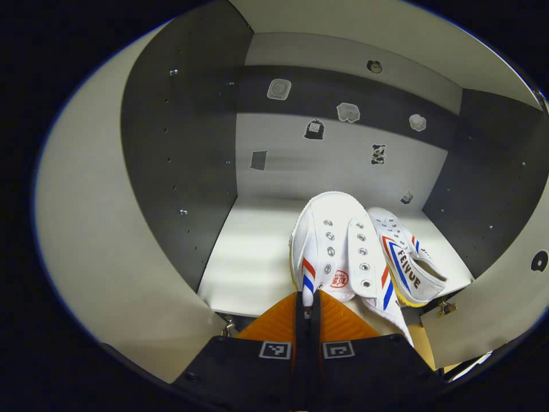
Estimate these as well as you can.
Checking: how far is the surface at (250, 183) from the surface at (261, 211)? I need it in inches. Tell me briefly. Answer: I'd say 2.3 inches.
How far is it from the surface at (265, 203) over to the surface at (231, 263)? I need it in inches. Tell me briefly. Answer: Roughly 5.8 inches in a straight line.
Tell me how far into the scene the surface at (215, 214) sits, measured from the camera. I need it in inches. Tell me briefly. Answer: Somewhere near 9.5 inches.
Taking depth into account, what's the distance between the surface at (246, 248) and the surface at (265, 288)? I need it in inches. Tell me briefly. Answer: Roughly 2.8 inches.
How much distance separates the camera from the surface at (231, 263)? I need it in inches. Tell me briefly. Answer: Depth: 8.4 inches.
i need the depth for the surface at (261, 211)
I need it in inches. Tell me briefly. Answer: Depth: 12.2 inches.
The surface at (246, 248) — depth? I need it in inches. Tell me briefly. Answer: Depth: 9.3 inches.
Tell me how far into the scene the surface at (250, 183) sits, measured from the camera. I need it in inches. Tell me briefly. Answer: I'd say 12.6 inches.
